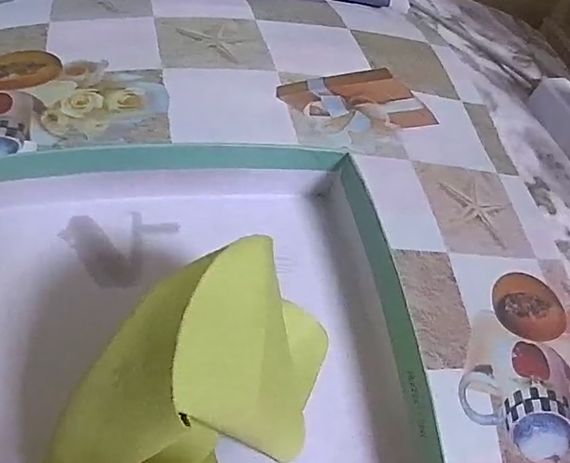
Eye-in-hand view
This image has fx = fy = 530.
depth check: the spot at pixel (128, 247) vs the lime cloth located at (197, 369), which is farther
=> the spot at pixel (128, 247)
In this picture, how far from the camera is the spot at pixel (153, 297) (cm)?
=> 12.9cm
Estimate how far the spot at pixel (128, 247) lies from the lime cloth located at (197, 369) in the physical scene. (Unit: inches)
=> 4.4in
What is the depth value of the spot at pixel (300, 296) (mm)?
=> 225mm
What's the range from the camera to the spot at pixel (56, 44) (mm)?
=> 295mm
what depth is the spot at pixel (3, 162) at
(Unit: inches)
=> 7.9in
